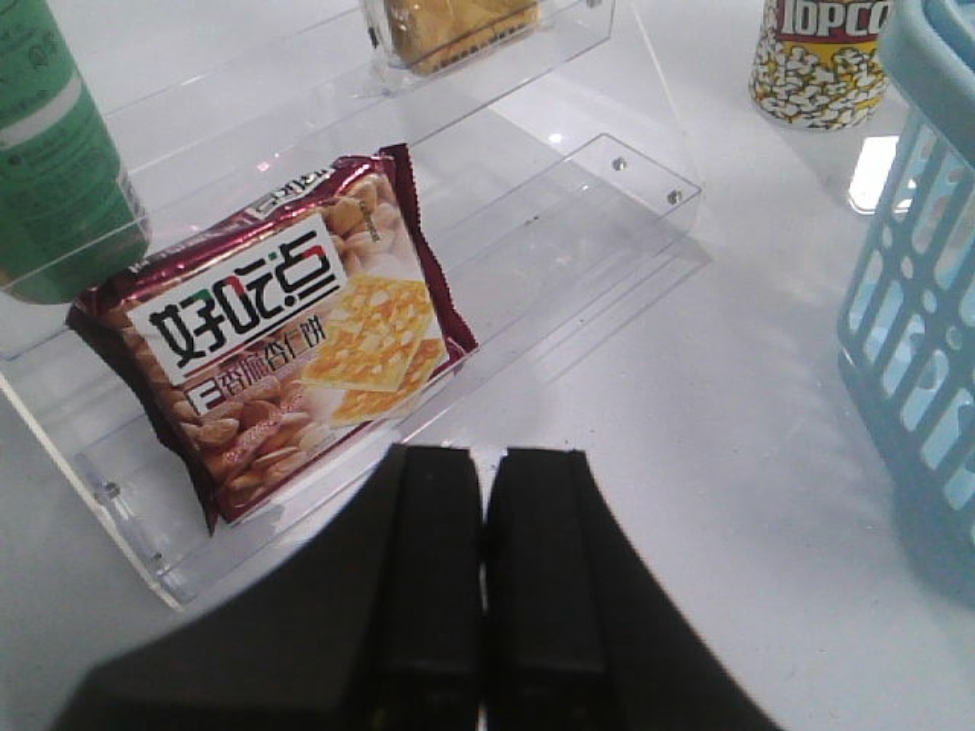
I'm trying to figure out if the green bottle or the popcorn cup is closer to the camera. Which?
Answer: the green bottle
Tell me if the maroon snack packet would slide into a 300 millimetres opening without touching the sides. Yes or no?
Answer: yes
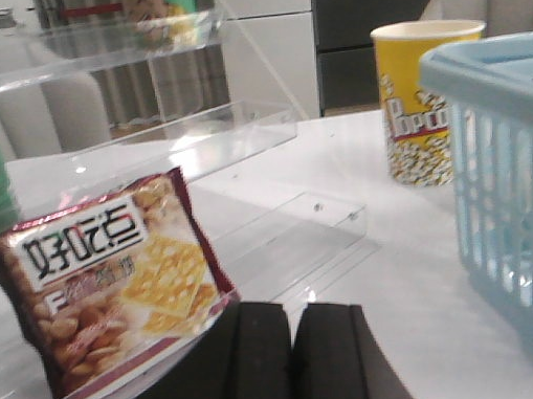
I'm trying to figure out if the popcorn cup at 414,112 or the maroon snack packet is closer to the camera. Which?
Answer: the maroon snack packet
